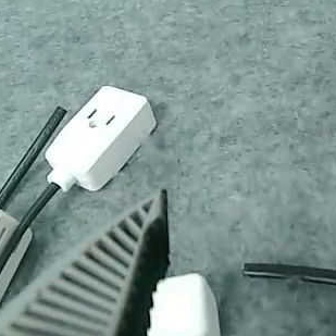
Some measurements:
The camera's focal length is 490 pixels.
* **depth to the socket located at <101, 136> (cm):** 22
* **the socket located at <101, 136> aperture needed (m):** 0.03
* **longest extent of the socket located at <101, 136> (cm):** 6
